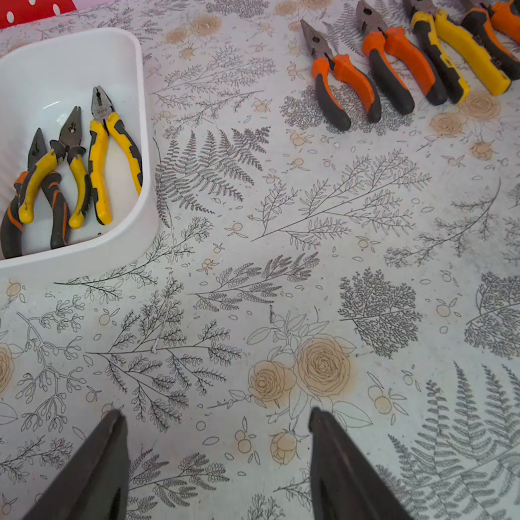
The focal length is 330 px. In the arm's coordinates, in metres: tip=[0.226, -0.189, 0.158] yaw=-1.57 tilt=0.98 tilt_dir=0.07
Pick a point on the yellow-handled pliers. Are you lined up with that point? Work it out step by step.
Yellow-handled pliers: at (107, 125)
Spot straight below the gripper: (249, 426)
Offset right in the image: about -0.135 m
Offset up in the image: about 0.249 m
Image right, in the arm's axes = (cos(yaw), sin(yaw)) = (cos(-1.57), sin(-1.57)) = (0.001, -1.000)
Image up, in the arm's axes = (-sin(yaw), cos(yaw)) = (1.000, 0.001)
Move = offset right * image right + offset up * image up = -0.135 * (0.001, -1.000) + 0.249 * (1.000, 0.001) = (0.249, 0.135) m
Target = tip + move = (0.226, -0.189) + (0.249, 0.135) = (0.475, -0.054) m
Length of the move = sqrt(0.249^2 + 0.135^2) = 0.283 m
Lined up (within 0.02 m)? 0.283 >= 0.02, so no
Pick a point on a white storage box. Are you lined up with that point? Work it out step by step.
White storage box: at (44, 77)
Spot straight below the gripper: (249, 426)
Offset right in the image: about -0.200 m
Offset up in the image: about 0.296 m
Image right, in the arm's axes = (cos(yaw), sin(yaw)) = (cos(-1.57), sin(-1.57)) = (0.001, -1.000)
Image up, in the arm's axes = (-sin(yaw), cos(yaw)) = (1.000, 0.001)
Move = offset right * image right + offset up * image up = -0.200 * (0.001, -1.000) + 0.296 * (1.000, 0.001) = (0.296, 0.200) m
Target = tip + move = (0.226, -0.189) + (0.296, 0.200) = (0.522, 0.011) m
Length of the move = sqrt(0.296^2 + 0.200^2) = 0.357 m
Lined up (within 0.02 m)? 0.357 >= 0.02, so no
